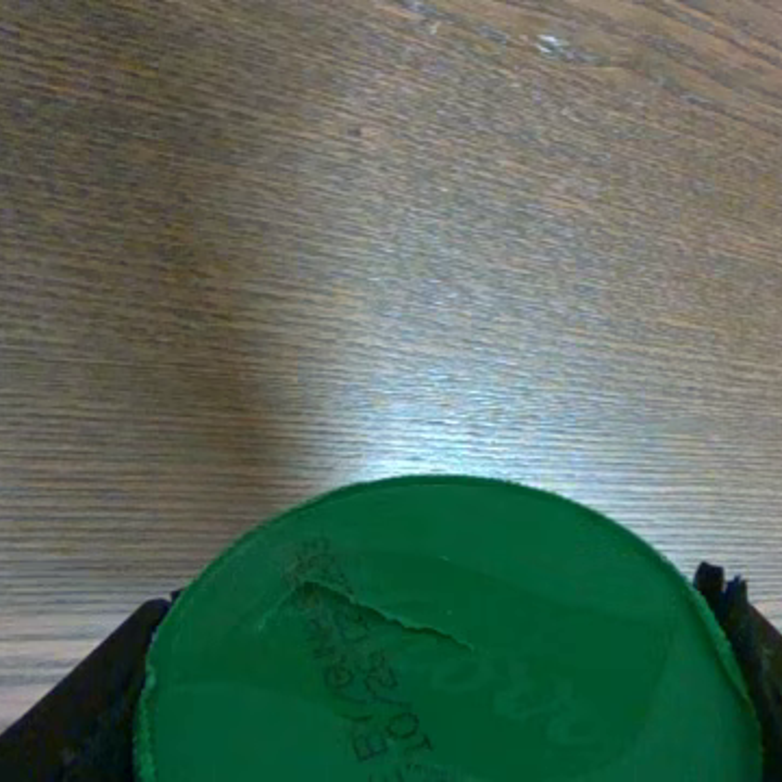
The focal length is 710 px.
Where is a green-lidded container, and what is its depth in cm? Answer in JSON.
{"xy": [448, 631], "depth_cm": 7.3}
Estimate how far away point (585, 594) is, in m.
0.077
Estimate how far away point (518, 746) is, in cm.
6.6
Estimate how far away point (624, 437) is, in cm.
19.2
